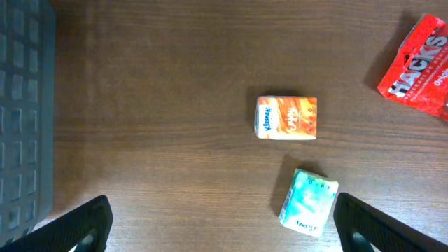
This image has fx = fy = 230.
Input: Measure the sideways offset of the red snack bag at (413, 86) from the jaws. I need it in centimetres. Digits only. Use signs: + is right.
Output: 24.5
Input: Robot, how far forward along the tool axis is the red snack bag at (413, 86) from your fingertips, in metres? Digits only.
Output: 0.214
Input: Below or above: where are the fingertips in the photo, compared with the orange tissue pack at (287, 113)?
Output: below
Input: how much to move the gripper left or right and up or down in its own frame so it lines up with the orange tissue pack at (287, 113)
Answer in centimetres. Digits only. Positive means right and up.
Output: [8.1, -4.0]
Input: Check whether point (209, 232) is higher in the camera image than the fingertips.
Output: no
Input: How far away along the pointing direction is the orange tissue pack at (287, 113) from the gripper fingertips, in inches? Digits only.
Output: 7.8
